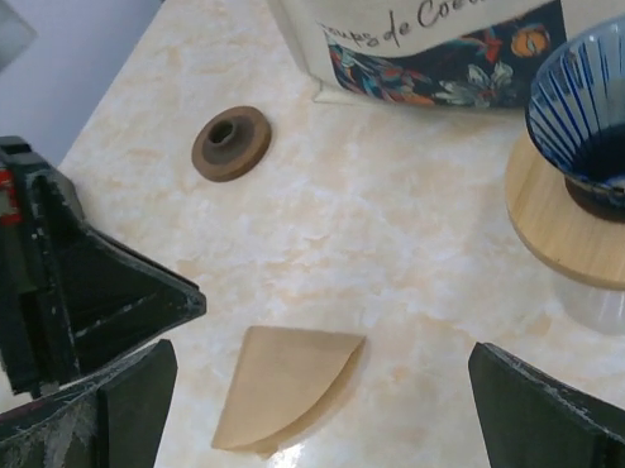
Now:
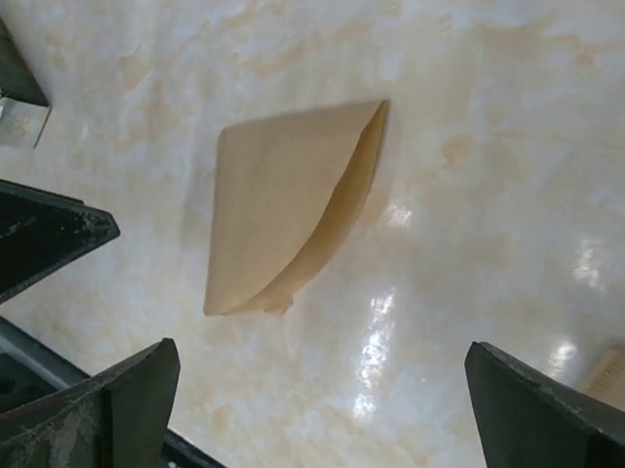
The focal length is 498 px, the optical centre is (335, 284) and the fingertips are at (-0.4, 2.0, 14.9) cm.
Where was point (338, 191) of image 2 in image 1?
[332, 385]
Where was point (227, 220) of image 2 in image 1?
[245, 386]
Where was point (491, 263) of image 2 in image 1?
[411, 443]
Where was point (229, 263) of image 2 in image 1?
[239, 414]
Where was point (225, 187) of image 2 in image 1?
[245, 363]
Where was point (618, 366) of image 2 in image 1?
out of view
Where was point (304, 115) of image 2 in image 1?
[311, 332]
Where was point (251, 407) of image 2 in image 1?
out of view
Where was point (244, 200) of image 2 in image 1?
[261, 375]
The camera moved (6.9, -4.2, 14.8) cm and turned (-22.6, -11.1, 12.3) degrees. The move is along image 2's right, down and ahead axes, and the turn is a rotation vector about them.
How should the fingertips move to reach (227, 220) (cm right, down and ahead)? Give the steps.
Same point in image 1: (245, 386)
Lens distortion: small
With the camera's turn undone = (245, 386) rotated by (22.6, 11.1, -12.3) degrees = (345, 194)
Parallax in x = 345 - 227 = 118 px
Pixels from centre = 345 - 335 = 10 px
Depth = (focal length * move right - pixels from centre * move ahead) / parallax = (498 * 6.9 - 10 * 14.8) / 118 = (3436.2 - 148) / 118 = 3288.2 / 118 = 27.9 cm
Right of the camera = (x - centre x) * depth / focal length = (227 - 335) * 27.9 / 498 = -6.1 cm
Down from the camera = (y - centre y) * depth / focal length = (220 - 284) * 27.9 / 498 = -3.6 cm
Offset = (right, down, depth) - fingertips = (-6.1, -3.6, 27.9) - (-0.4, 2.0, 14.9) = (-5.7, -5.6, 13.0) cm
Is that point where the fingertips would close? no
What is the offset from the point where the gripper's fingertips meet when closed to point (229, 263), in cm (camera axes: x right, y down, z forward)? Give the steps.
Same point in image 1: (239, 414)
Lens distortion: small
With the camera's turn undone = (239, 414) rotated by (22.6, 11.1, -12.3) degrees = (346, 221)
Parallax in x = 346 - 229 = 117 px
Pixels from centre = 346 - 335 = 11 px
Depth = (focal length * move right - pixels from centre * move ahead) / parallax = (498 * 6.9 - 11 * 14.8) / 117 = (3436.2 - 162.8) / 117 = 3273.4 / 117 = 28.0 cm
Right of the camera = (x - centre x) * depth / focal length = (229 - 335) * 28.0 / 498 = -6.0 cm
Down from the camera = (y - centre y) * depth / focal length = (263 - 284) * 28.0 / 498 = -1.2 cm
Offset = (right, down, depth) - fingertips = (-6.0, -1.2, 28.0) - (-0.4, 2.0, 14.9) = (-5.6, -3.2, 13.1) cm
Is that point where the fingertips would close? no
